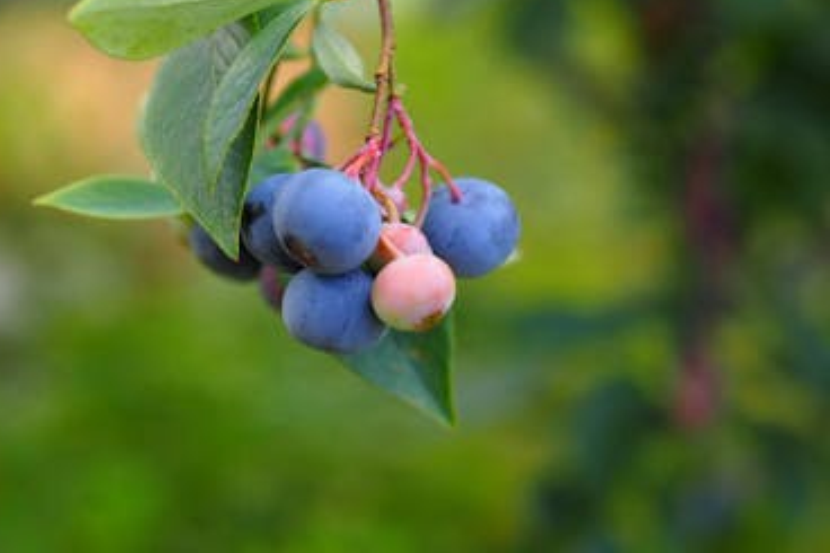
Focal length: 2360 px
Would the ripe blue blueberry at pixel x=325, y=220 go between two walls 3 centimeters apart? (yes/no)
Yes

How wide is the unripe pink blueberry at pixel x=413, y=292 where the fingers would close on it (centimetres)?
1.1 centimeters

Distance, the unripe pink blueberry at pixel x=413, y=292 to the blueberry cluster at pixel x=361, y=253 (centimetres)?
0.8 centimeters

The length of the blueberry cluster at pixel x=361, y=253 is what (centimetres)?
4.1 centimeters

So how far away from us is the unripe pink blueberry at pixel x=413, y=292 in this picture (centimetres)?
29.5 centimeters

